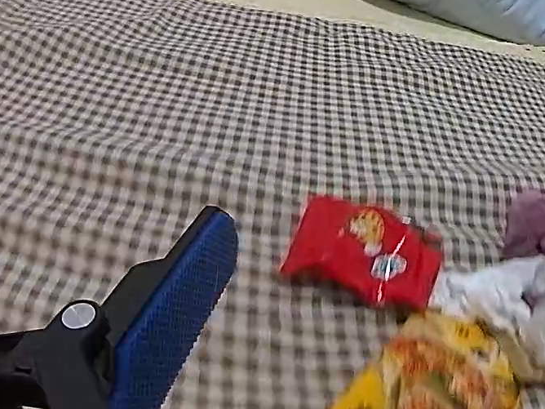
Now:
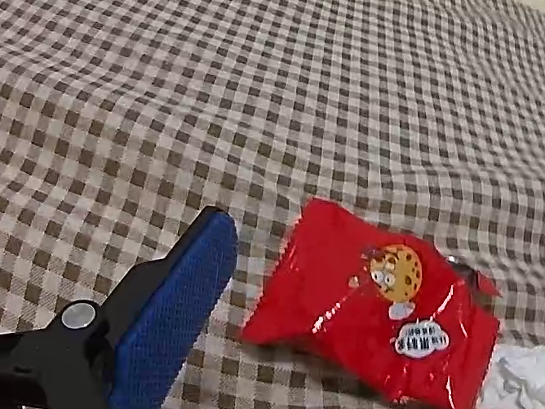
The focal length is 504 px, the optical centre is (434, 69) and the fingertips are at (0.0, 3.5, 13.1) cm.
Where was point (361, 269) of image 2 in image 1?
[345, 225]
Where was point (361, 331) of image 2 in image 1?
[348, 261]
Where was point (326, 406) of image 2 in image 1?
[335, 314]
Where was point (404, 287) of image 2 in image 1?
[373, 234]
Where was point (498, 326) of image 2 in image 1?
[445, 259]
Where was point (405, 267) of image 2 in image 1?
[372, 222]
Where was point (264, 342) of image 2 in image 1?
[292, 274]
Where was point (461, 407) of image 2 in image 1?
[417, 303]
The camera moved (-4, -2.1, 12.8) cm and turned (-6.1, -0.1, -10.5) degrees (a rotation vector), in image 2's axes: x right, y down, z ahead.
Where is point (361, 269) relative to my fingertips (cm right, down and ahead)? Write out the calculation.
Match in image 1: (345, 225)
Lens distortion: large, but it has little effect on this depth
Without the rotation = (345, 225) rotated by (6.1, 0.1, 10.5) degrees = (327, 150)
Shift in y = 150 − 269 = -119 px
Pixels from centre = 150 − 69 = 81 px
Depth = (focal length × move down − pixels from centre × move ahead) / shift = (504 × (-2.1) − 81 × 12.8) / (-119) = (-1058.4 − 1036.8) / (-119) = -2095.2 / (-119) = 17.6 cm
Right of the camera ≈ -2.7 cm
Down from the camera ≈ 7.5 cm
From the fingertips = (right, down, depth) − fingertips = (-2.7, 7.5, 17.6) − (0.0, 3.5, 13.1) = (-2.7, 4.0, 4.5) cm
If I closed now, would that point be between the fingertips? no
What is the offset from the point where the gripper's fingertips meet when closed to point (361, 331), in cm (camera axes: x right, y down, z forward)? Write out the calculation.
Match in image 1: (348, 261)
Lens distortion: too large to triangulate
Estimated depth ≈ 15.8 cm
Right of the camera ≈ -2.6 cm
Down from the camera ≈ 9.1 cm
From the fingertips = (right, down, depth) − fingertips = (-2.6, 9.1, 15.8) − (0.0, 3.5, 13.1) = (-2.6, 5.6, 2.7) cm
If I closed now, would that point be between the fingertips? no
